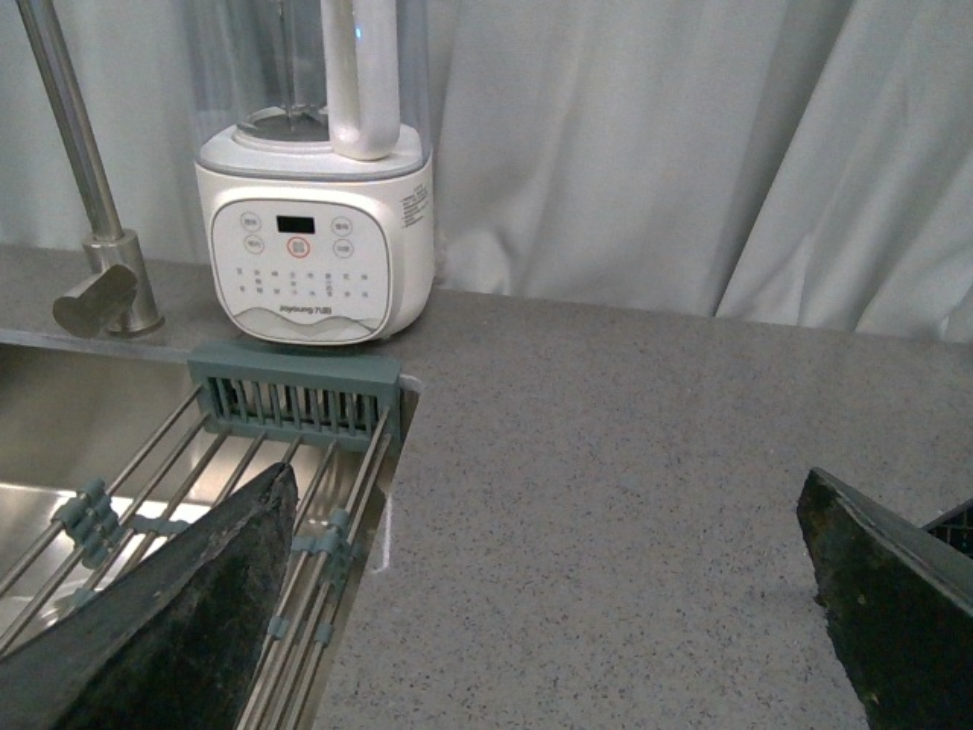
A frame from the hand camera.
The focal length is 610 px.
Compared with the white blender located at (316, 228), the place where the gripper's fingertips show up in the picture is lower.
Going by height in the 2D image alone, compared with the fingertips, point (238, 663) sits lower.
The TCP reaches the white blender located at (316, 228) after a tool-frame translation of 14.5 cm left, 7.5 cm down and 39.8 cm forward.
